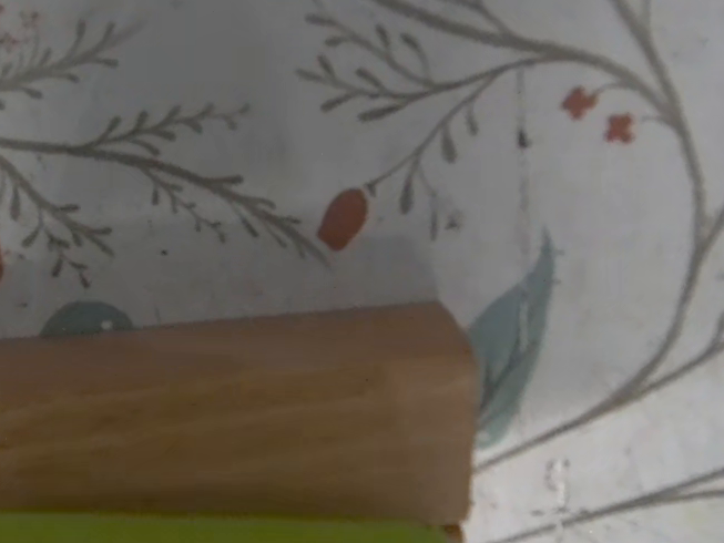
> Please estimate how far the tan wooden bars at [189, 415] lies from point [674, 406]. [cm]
About 7.5 centimetres, straight-line.
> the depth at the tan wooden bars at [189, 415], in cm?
It's about 9.3 centimetres away.
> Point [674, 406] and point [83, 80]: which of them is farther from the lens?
Point [674, 406], by depth.
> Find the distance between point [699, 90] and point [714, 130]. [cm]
roughly 0.6 centimetres
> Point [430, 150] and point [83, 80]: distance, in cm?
I'd say 4.6 centimetres.
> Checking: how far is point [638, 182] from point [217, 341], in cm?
Close to 6.0 centimetres.
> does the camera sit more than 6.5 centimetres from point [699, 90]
yes
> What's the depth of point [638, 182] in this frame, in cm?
Depth: 11.1 centimetres.
